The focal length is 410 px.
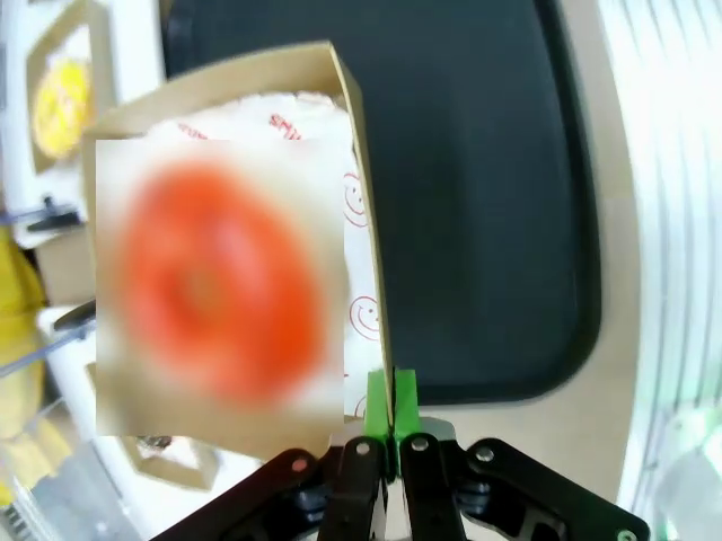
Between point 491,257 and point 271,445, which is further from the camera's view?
point 491,257

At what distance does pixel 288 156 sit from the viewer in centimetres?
12.6

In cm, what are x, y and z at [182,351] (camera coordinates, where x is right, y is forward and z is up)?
(-6.8, 14.4, -2.8)

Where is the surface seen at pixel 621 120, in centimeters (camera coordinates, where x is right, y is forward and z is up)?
(15.4, 19.6, 9.3)

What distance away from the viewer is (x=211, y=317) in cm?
13.9

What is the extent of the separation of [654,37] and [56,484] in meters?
0.82

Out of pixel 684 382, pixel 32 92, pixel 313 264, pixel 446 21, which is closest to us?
pixel 313 264

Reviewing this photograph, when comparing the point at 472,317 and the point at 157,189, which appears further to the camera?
the point at 472,317

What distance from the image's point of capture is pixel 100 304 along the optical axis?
15.2 centimetres

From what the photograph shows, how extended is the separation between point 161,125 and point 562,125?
0.21 m

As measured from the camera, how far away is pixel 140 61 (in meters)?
0.28

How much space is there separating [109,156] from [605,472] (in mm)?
370

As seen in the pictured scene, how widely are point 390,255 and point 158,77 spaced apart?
216 mm

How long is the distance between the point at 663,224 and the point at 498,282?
226 mm

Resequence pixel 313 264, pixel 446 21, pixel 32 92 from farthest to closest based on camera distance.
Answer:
pixel 32 92
pixel 446 21
pixel 313 264

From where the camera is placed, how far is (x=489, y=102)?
218 mm

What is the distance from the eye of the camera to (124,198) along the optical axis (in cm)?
14.2

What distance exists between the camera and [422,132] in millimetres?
235

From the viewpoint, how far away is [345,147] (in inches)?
4.88

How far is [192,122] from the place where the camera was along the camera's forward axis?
13.6cm

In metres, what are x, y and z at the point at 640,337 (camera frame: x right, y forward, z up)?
(0.182, 0.222, -0.040)

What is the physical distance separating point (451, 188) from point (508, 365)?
0.12m

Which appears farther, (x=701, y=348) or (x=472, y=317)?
(x=701, y=348)
